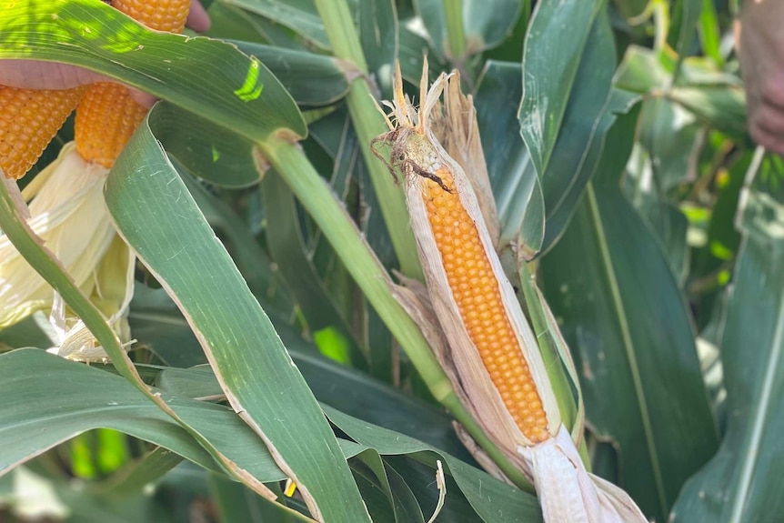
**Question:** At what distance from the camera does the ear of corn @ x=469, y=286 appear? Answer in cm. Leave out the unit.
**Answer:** 55.1

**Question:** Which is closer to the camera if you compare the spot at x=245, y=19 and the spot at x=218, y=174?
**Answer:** spot at x=218, y=174

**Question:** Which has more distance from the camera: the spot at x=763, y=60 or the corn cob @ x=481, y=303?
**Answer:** spot at x=763, y=60

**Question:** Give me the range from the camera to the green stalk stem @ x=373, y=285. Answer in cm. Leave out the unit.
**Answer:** 59.3

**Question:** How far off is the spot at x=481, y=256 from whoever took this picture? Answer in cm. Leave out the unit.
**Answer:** 55.4

